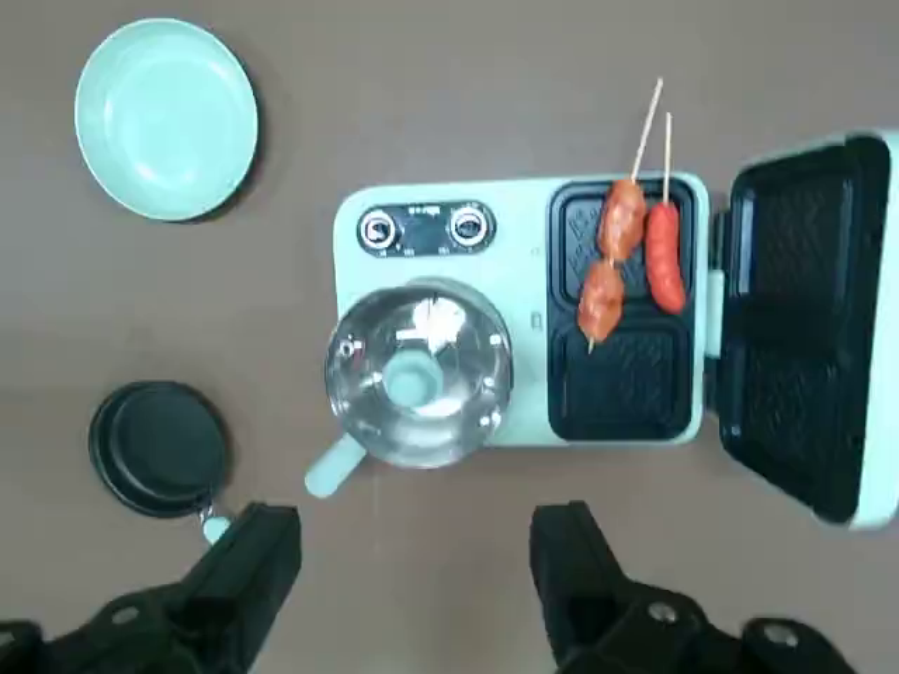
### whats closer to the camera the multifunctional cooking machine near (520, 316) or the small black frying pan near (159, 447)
The multifunctional cooking machine.

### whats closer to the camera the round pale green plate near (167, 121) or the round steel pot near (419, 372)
The round steel pot.

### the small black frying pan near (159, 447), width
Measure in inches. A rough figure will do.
About 7 in.

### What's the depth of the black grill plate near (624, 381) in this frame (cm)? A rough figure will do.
About 52 cm.

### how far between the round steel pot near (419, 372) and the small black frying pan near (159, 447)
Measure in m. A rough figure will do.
About 0.39 m.

